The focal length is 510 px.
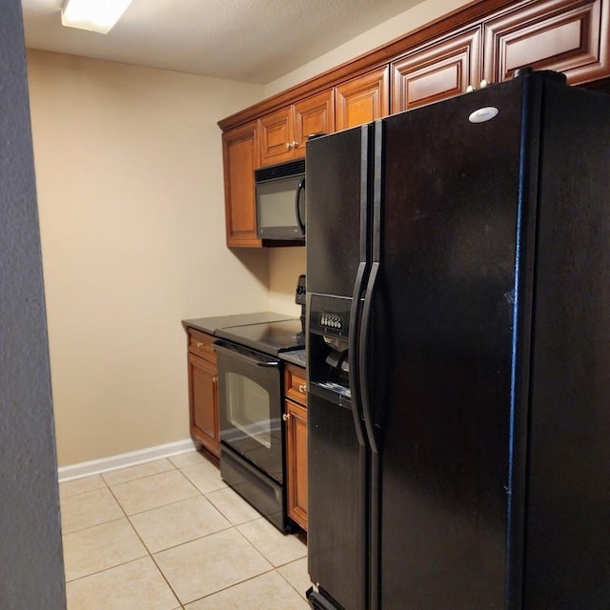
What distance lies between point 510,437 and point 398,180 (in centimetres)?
73

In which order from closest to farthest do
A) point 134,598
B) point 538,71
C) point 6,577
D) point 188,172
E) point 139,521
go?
point 6,577 → point 538,71 → point 134,598 → point 139,521 → point 188,172

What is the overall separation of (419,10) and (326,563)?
241cm

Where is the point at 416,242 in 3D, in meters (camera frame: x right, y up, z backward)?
(0.30, 0.17, -1.40)

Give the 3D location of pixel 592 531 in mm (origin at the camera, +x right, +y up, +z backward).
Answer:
(802, -632, -1424)

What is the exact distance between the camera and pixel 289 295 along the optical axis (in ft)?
11.6

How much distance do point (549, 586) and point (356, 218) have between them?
3.74ft

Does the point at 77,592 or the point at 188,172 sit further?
the point at 188,172

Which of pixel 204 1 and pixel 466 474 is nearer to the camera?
pixel 466 474

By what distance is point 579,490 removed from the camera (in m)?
1.37

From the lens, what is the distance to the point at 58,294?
3004 mm

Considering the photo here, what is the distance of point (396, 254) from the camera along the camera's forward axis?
146 cm

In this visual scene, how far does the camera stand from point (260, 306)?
3.74 meters

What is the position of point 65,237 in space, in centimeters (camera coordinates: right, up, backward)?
(-141, 39, -300)

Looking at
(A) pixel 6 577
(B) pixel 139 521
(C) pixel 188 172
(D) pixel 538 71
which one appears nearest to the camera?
(A) pixel 6 577

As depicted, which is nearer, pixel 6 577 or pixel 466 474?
pixel 6 577

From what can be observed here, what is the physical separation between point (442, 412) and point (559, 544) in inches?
17.8

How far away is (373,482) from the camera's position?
5.29ft

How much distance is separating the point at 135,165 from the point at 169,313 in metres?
0.96

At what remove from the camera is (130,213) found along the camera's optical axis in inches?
125

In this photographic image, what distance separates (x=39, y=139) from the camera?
287cm

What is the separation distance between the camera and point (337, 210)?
1665mm

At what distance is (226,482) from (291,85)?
8.26ft
